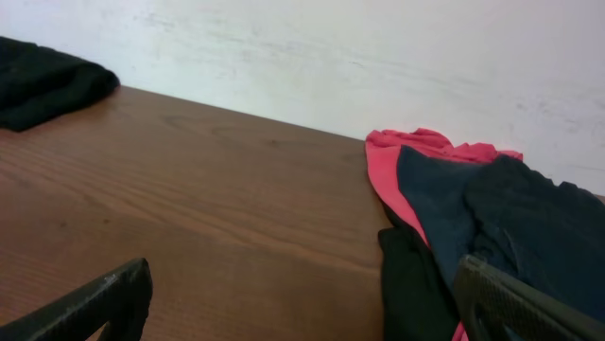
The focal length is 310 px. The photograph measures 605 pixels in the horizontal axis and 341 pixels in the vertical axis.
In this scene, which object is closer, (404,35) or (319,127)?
(404,35)

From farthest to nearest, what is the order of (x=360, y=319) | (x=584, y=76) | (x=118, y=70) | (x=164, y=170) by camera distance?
(x=118, y=70)
(x=584, y=76)
(x=164, y=170)
(x=360, y=319)

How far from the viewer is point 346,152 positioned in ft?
1.815

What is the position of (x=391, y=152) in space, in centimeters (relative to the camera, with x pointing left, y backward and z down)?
(-15.5, -51.6, -2.7)

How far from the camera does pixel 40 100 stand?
479mm

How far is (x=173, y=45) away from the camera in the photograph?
23.36 inches

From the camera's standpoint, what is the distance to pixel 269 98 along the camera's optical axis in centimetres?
60.8

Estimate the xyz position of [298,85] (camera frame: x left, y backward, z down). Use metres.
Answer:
(0.003, -0.587, -0.159)

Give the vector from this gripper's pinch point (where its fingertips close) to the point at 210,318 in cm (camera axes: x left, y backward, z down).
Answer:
(7.4, -15.8, 8.9)

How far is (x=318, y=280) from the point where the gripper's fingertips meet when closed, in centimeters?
22.4

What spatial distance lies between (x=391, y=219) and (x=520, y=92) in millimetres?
347

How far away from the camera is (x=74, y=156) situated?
1.332ft

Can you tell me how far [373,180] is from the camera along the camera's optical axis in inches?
18.36

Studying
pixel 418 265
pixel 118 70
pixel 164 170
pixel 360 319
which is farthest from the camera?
pixel 118 70

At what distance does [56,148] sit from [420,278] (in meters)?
0.483

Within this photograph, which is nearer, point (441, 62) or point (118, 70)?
point (441, 62)

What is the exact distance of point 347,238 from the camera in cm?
36.5

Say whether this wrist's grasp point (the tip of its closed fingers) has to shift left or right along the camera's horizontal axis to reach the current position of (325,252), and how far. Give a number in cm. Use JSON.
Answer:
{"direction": "right", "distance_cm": 2.9}

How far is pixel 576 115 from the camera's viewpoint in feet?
1.713

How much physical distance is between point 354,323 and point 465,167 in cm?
36.7

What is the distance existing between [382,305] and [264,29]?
0.480 metres

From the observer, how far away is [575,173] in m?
0.569

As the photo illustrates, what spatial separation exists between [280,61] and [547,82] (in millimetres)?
458

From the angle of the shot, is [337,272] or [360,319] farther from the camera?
[337,272]

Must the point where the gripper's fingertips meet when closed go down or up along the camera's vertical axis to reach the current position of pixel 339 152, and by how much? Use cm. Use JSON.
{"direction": "up", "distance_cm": 6.4}

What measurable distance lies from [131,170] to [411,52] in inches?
18.72

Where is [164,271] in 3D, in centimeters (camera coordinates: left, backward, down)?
(12.5, -28.3, 9.5)
